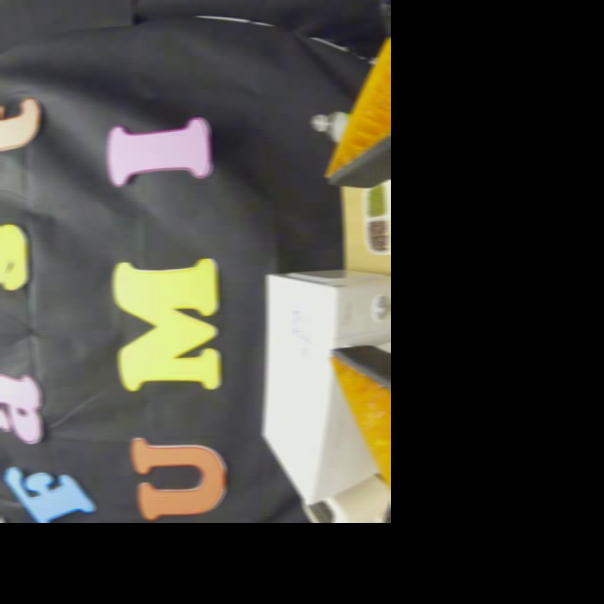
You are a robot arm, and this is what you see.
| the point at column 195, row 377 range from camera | 86 cm |
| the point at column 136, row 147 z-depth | 82 cm |
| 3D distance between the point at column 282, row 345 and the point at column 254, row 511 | 69 cm |
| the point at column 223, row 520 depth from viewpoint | 80 cm |
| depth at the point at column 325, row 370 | 44 cm |
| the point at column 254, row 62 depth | 82 cm |
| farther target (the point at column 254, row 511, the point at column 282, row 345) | the point at column 254, row 511 |
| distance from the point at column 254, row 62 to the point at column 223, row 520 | 148 cm |
